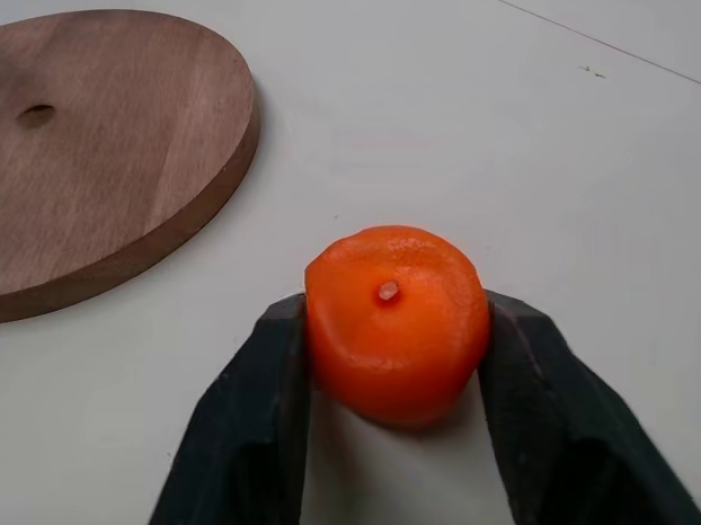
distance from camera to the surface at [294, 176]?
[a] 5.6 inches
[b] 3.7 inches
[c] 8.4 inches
a
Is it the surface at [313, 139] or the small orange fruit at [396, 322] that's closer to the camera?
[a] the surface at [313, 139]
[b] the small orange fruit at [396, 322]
b
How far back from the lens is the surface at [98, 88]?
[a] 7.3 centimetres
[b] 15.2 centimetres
b
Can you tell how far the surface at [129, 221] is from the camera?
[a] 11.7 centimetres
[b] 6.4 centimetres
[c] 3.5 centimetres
a
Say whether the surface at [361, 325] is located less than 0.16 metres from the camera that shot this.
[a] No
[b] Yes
b
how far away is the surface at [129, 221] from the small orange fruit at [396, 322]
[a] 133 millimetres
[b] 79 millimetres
b
